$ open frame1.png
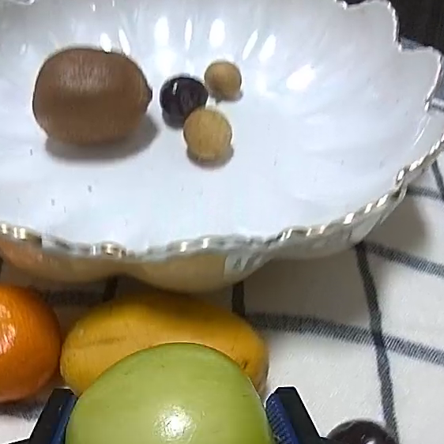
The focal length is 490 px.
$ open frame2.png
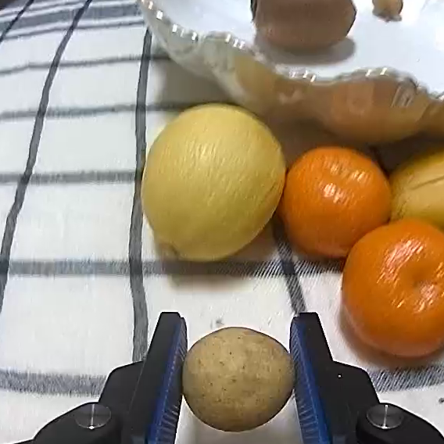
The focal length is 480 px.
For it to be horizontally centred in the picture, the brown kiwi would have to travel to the left.
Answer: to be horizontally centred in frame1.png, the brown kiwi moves right.
